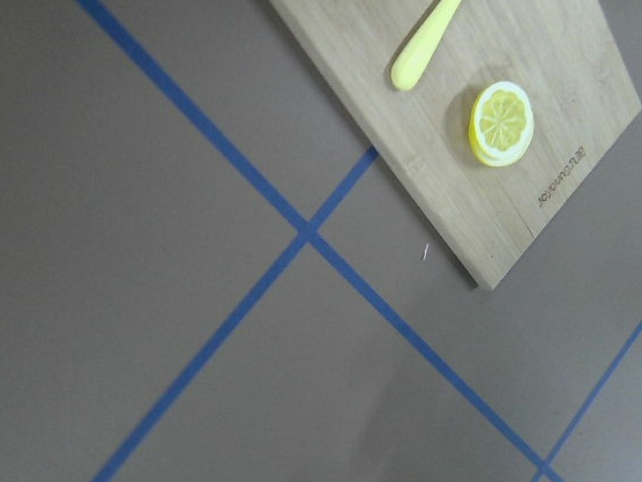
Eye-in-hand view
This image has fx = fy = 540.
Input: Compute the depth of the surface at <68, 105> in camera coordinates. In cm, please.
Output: 32.0 centimeters.
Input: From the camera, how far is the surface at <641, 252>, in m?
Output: 0.581 meters.
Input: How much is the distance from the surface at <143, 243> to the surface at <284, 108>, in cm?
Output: 13.3 centimeters.
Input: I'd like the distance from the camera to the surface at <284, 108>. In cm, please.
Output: 37.8 centimeters.
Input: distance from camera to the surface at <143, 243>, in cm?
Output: 35.2 centimeters.
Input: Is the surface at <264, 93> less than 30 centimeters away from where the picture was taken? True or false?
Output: False.
